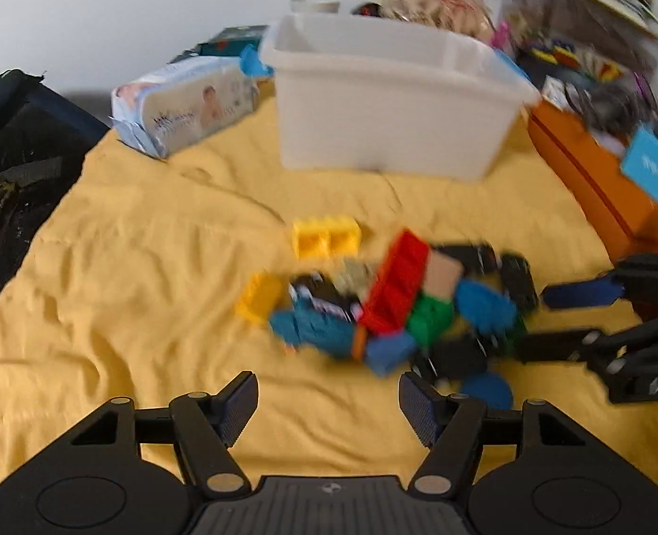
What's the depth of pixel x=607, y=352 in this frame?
around 4.9 inches
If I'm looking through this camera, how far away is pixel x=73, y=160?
around 26.1 inches
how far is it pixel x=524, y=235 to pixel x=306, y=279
around 9.1 inches
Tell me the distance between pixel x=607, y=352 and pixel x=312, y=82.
around 11.6 inches
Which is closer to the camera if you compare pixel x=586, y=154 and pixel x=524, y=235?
pixel x=524, y=235
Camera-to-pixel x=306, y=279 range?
around 9.8 inches
